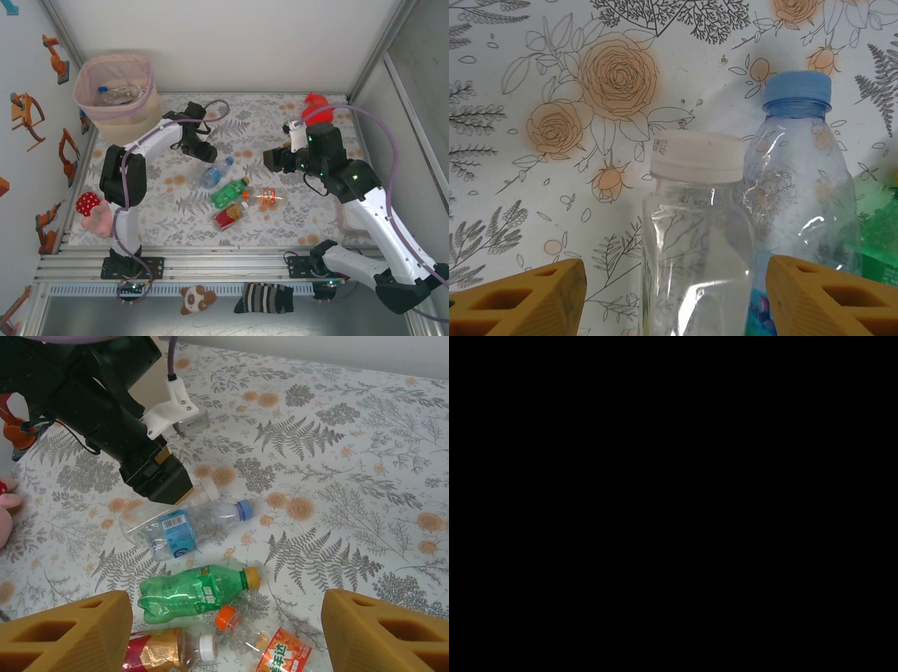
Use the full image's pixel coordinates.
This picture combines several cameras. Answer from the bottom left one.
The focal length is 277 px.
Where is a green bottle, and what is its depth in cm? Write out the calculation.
Pixel: (200, 590)
Opposite edges: (138, 604), (257, 578)
Size in the image = √((257 - 138)² + (604 - 578)²) = 122 px
Real size ≈ 15.8 cm
Depth = focal length × real size / size in the image = 277 × 15.8 / 122 = 35.9 cm
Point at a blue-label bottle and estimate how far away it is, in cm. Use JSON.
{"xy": [175, 531], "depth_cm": 38.2}
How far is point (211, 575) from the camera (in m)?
0.36
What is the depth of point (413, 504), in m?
0.40
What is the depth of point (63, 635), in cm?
6.4
